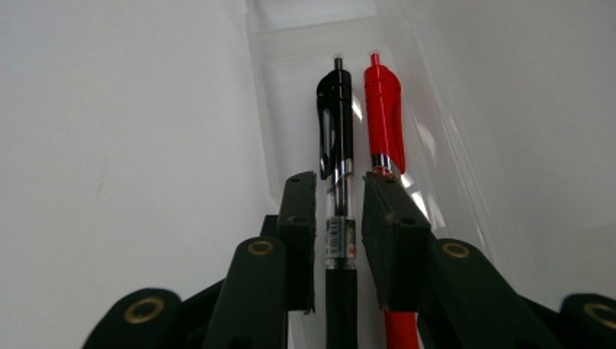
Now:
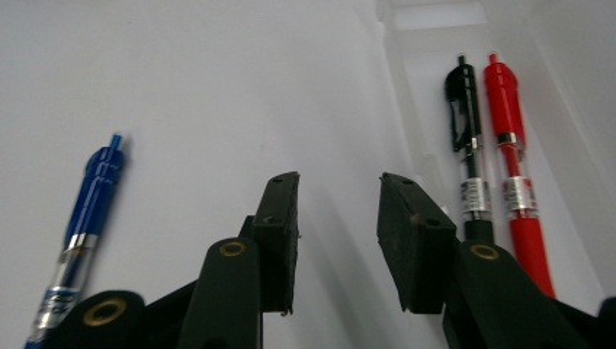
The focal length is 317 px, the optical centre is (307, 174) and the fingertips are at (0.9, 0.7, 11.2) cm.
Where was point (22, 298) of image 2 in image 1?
out of view
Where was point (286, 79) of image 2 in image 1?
[135, 97]
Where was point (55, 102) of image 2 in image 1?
out of view
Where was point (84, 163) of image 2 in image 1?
out of view
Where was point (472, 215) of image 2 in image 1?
[332, 263]
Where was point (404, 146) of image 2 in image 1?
[264, 176]
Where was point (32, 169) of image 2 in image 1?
out of view
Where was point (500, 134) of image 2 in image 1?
[374, 156]
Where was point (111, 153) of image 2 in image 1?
out of view
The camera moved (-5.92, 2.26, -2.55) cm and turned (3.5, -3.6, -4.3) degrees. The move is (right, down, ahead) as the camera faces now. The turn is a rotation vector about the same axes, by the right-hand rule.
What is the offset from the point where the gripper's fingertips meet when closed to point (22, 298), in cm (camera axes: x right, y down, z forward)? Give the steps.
Match in image 1: out of view, so can't triangulate
Estimated depth ≈ 14.0 cm
Right of the camera = (x − centre x) × depth ÷ focal length = (22 − 307) × 14.0 ÷ 317 = -12.6 cm
Down from the camera = (y − centre y) × depth ÷ focal length = (298 − 174) × 14.0 ÷ 317 = 5.5 cm
Offset = (right, down, depth) − fingertips = (-12.6, 5.5, 14.0) − (0.9, 0.7, 11.2) = (-13.5, 4.8, 2.8) cm
Between the fingers? no
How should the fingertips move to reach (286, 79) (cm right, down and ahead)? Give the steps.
Match in image 1: (135, 97)
Lens distortion: small
With the camera's turn undone = (135, 97) rotated by (-3.5, 3.6, 4.3) degrees = (167, 108)
Parallax in x = 167 − 286 = -119 px
Pixels from centre = 167 − 307 = -140 px
Depth = (focal length × move right − pixels from centre × move ahead) ÷ parallax = (317 × (-5.92) − (-140) × (-2.55)) ÷ (-119) = (-1876.64 − 357) ÷ (-119) = -2233.64 ÷ (-119) = 18.8 cm
Right of the camera = (x − centre x) × depth ÷ focal length = (286 − 307) × 18.8 ÷ 317 = -1.2 cm
Down from the camera = (y − centre y) × depth ÷ focal length = (79 − 174) × 18.8 ÷ 317 = -5.6 cm
Offset = (right, down, depth) − fingertips = (-1.2, -5.6, 18.8) − (0.9, 0.7, 11.2) = (-2.1, -6.3, 7.6) cm
Between the fingers? no
